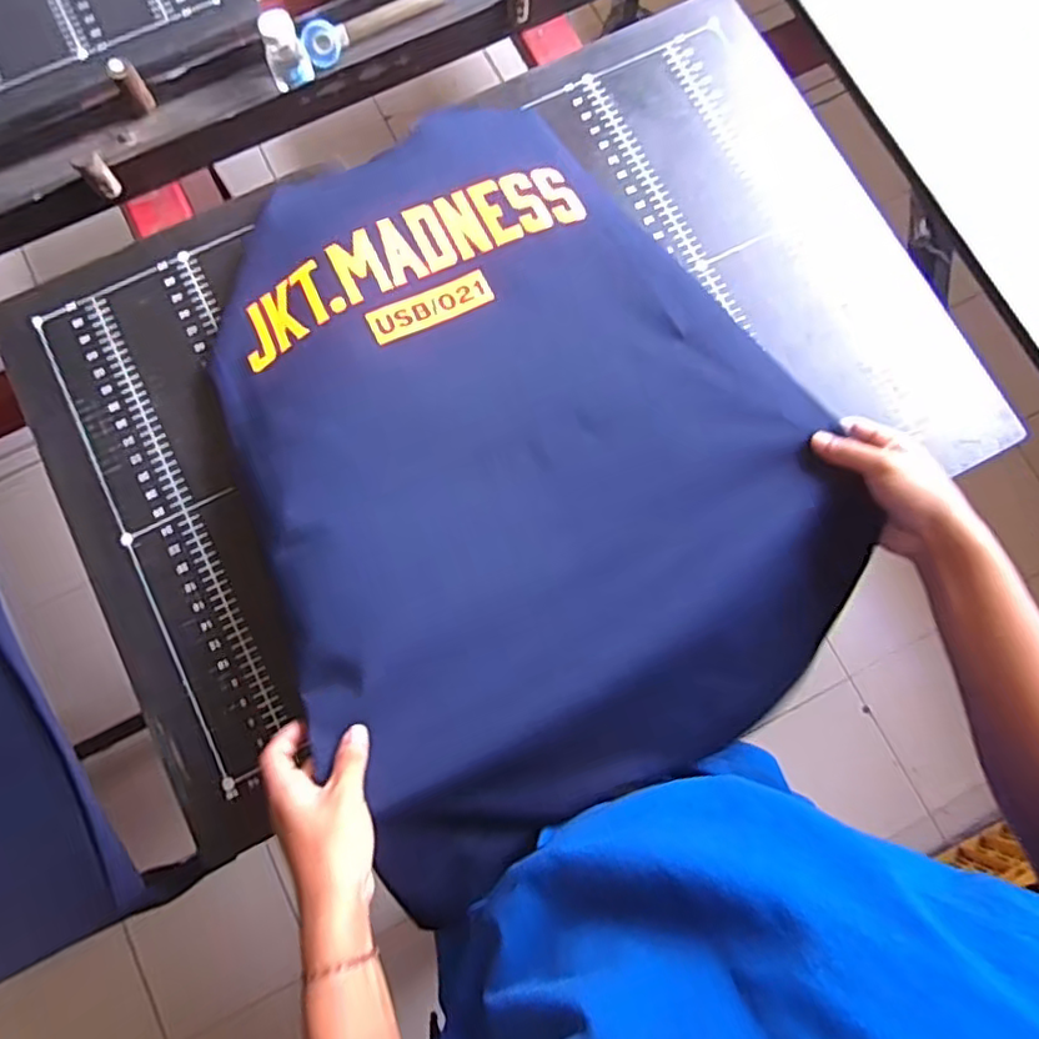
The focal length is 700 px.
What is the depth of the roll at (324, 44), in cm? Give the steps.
Endpoints: (322, 18), (322, 70)
Real span ≈ 5.6 cm
Span in the image = 70 − 18 = 52 px
Depth = focal length × real span / span in the image = 700 × 5.6 / 52 = 75.4 cm
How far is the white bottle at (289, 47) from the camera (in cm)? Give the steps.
Endpoints: (264, 0), (298, 88)
Real span ≈ 9.9 cm
Span in the image = √((298 − 264)² + (88 − 0)²) = 94 px
Depth = focal length × real span / span in the image = 700 × 9.9 / 94 = 73.7 cm
